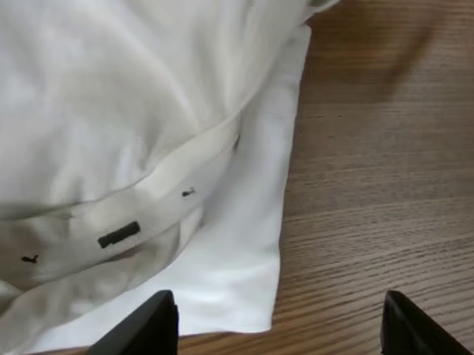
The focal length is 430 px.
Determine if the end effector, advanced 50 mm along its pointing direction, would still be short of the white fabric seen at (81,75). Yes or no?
yes

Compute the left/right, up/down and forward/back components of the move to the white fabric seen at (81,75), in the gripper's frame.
left: 8.3 cm; up: 2.6 cm; forward: 10.2 cm

